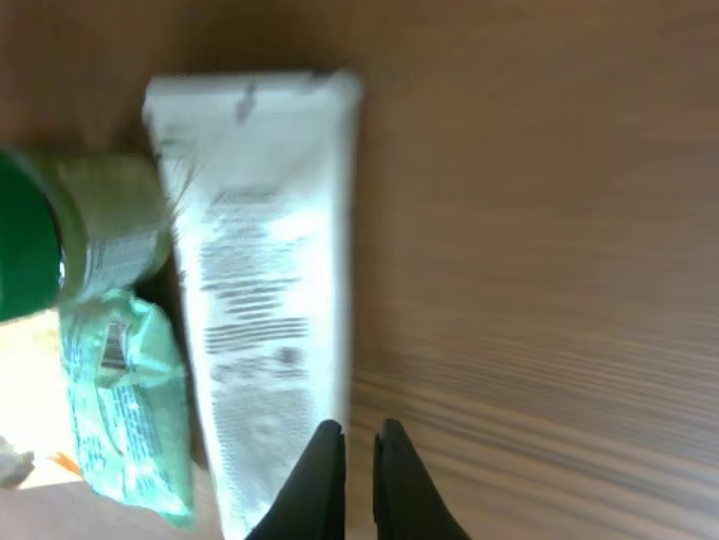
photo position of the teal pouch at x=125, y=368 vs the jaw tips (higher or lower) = higher
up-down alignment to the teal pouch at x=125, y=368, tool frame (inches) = down: 2.5
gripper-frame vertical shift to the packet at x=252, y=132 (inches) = up: 1.7
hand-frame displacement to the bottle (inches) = left: 4.4, up: 0.5 and forward: 3.3
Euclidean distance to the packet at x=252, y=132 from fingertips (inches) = 4.7
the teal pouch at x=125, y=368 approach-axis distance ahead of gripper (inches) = 4.4
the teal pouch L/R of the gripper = left
